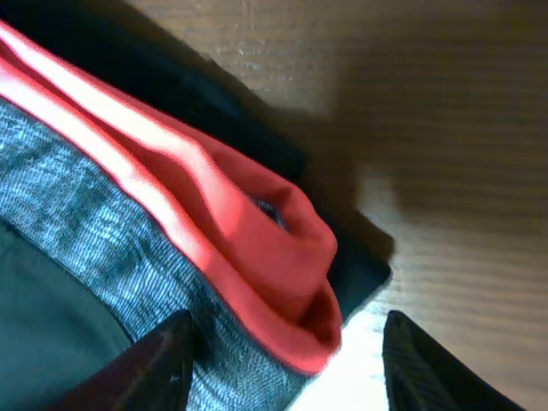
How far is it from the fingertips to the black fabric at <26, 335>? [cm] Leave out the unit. 9.5
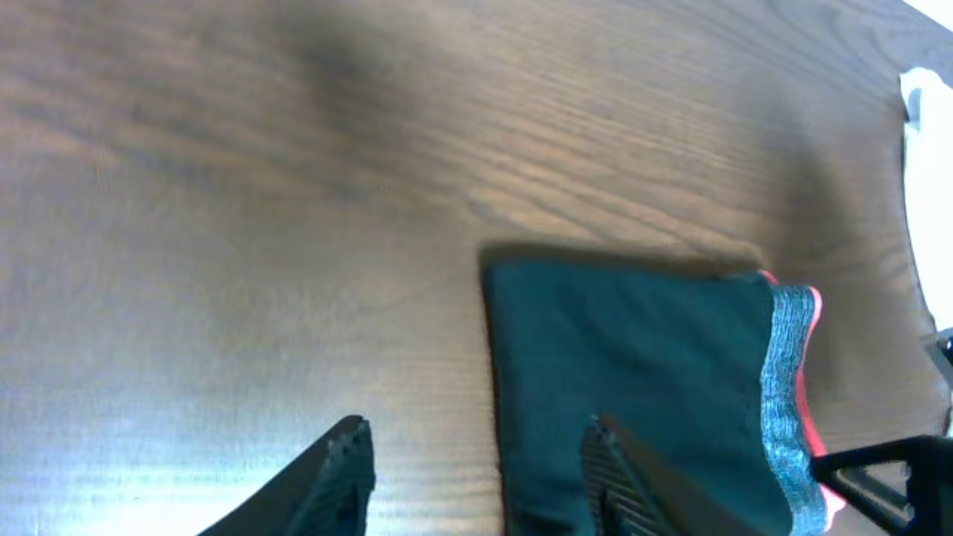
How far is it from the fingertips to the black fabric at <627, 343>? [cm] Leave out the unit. 24.6
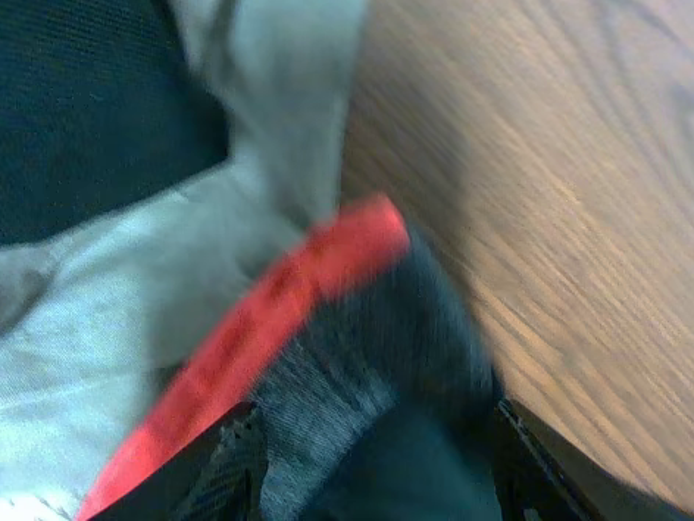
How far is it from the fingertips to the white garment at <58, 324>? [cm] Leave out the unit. 8.5
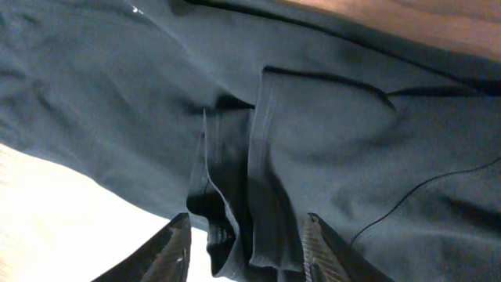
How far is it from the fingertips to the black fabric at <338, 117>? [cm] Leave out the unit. 10.2
